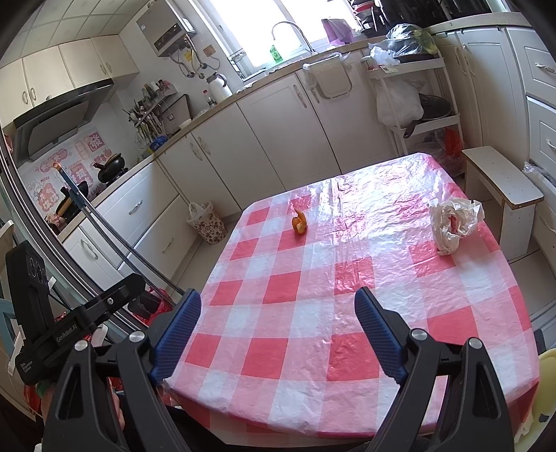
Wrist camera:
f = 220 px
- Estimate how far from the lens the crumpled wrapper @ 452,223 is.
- ~22.0 centimetres.
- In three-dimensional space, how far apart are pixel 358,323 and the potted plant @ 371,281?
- Can't see any potted plant.
